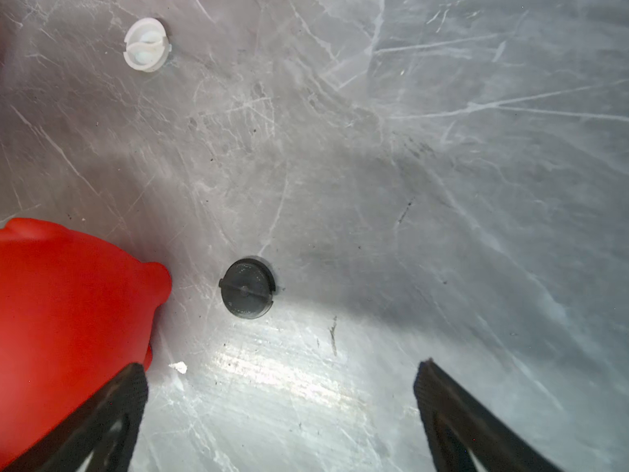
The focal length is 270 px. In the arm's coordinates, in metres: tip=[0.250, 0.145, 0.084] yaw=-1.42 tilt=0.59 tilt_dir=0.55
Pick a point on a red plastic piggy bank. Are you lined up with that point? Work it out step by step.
Red plastic piggy bank: at (24, 321)
Going straight down, the gripper lands at: (312, 321)
Error right in the picture: about -0.111 m
Error up in the picture: about 0.012 m
Picture right, in the arm's axes = (cos(yaw), sin(yaw)) = (cos(-1.42), sin(-1.42)) = (0.150, -0.989)
Picture up, in the arm's axes = (-sin(yaw), cos(yaw)) = (0.989, 0.150)
Move = error right * picture right + error up * picture up = -0.111 * (0.150, -0.989) + 0.012 * (0.989, 0.150) = (-0.005, 0.112) m
Target = tip + move = (0.250, 0.145) + (-0.005, 0.112) = (0.245, 0.257) m
Distance to move = sqrt((-0.005)^2 + 0.112^2) = 0.112 m
Lined up (within 0.02 m)? 0.112 >= 0.02, so no
